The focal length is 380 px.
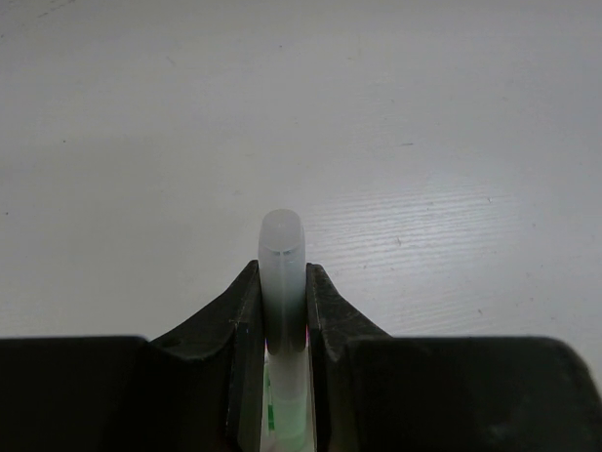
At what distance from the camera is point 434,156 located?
319 mm

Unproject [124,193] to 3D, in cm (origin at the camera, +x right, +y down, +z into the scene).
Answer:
(-13.5, -2.5, 29.3)

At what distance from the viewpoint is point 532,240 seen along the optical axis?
0.301 meters

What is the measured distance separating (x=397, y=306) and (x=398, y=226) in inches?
2.44

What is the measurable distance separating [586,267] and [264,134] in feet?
0.913

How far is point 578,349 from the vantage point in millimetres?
276

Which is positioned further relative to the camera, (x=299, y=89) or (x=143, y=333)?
(x=299, y=89)

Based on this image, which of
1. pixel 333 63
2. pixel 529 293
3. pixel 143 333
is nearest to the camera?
pixel 143 333

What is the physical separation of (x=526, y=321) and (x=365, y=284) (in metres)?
0.124

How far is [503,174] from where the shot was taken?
31.8 centimetres

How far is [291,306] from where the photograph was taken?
119 millimetres

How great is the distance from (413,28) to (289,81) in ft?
0.441

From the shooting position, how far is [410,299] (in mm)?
281

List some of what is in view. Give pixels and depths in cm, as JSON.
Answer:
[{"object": "frosted cap", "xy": [283, 267], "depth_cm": 11.2}]

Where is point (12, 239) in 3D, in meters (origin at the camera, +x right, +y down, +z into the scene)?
(-0.210, 0.010, 0.277)

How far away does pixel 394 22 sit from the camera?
0.361m

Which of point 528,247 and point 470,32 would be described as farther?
point 470,32

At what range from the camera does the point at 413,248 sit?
29.3 cm
